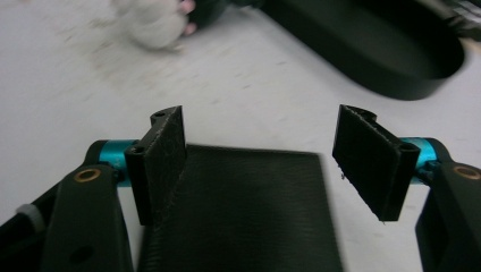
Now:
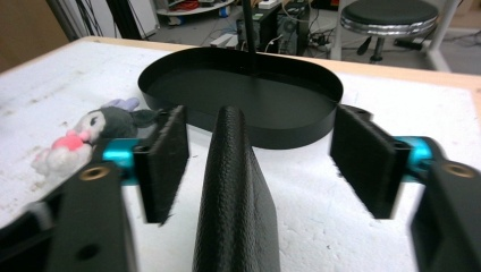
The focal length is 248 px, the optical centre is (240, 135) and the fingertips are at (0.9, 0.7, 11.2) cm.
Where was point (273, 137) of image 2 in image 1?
[376, 78]
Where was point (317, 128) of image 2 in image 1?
[414, 88]
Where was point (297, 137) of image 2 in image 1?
[400, 88]
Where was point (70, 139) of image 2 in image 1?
out of view
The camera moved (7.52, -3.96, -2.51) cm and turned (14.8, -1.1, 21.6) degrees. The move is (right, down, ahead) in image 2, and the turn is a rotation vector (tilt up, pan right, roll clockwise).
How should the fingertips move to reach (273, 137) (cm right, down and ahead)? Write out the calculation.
Same point in image 1: (376, 78)
Lens distortion: small
With the camera's turn undone = (376, 78) rotated by (-14.8, 1.1, -21.6) degrees = (357, 97)
Shift in x = 357 - 273 = 84 px
Pixels from centre = 357 - 240 = 117 px
Depth = (focal length × move right - pixels from centre × move ahead) / shift = (248 × 7.52 - 117 × (-2.51)) / 84 = (1864.96 - (-293.67)) / 84 = 2158.63 / 84 = 25.7 cm
Right of the camera = (x - centre x) × depth / focal length = (273 - 240) × 25.7 / 248 = 3.4 cm
Down from the camera = (y - centre y) × depth / focal length = (137 - 135) × 25.7 / 248 = 0.2 cm
Offset = (right, down, depth) - fingertips = (3.4, 0.2, 25.7) - (0.9, 0.7, 11.2) = (2.5, -0.5, 14.5) cm
Is that point where the fingertips would close? no
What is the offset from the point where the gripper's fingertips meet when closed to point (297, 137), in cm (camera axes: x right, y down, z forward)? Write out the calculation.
Same point in image 1: (400, 88)
Lens distortion: small
With the camera's turn undone = (400, 88) rotated by (-14.8, 1.1, -21.6) degrees = (383, 96)
Shift in x = 383 - 297 = 86 px
Pixels from centre = 383 - 240 = 143 px
Depth = (focal length × move right - pixels from centre × move ahead) / shift = (248 × 7.52 - 143 × (-2.51)) / 86 = (1864.96 - (-358.93)) / 86 = 2223.89 / 86 = 25.9 cm
Right of the camera = (x - centre x) × depth / focal length = (297 - 240) × 25.9 / 248 = 6.0 cm
Down from the camera = (y - centre y) × depth / focal length = (137 - 135) × 25.9 / 248 = 0.2 cm
Offset = (right, down, depth) - fingertips = (6.0, 0.2, 25.9) - (0.9, 0.7, 11.2) = (5.1, -0.5, 14.7) cm
Is that point where the fingertips would close? no
